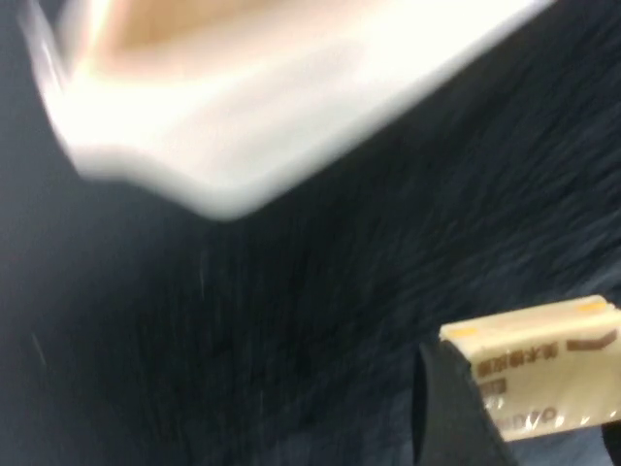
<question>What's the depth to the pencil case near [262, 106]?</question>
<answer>Roughly 267 millimeters.</answer>
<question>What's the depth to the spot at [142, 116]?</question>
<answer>Roughly 277 millimeters.</answer>
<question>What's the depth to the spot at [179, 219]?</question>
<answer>Roughly 272 millimeters.</answer>
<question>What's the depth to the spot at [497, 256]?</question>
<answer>Roughly 238 millimeters.</answer>
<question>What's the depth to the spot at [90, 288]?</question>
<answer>Roughly 281 millimeters.</answer>
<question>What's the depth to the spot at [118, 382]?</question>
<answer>Roughly 281 millimeters.</answer>
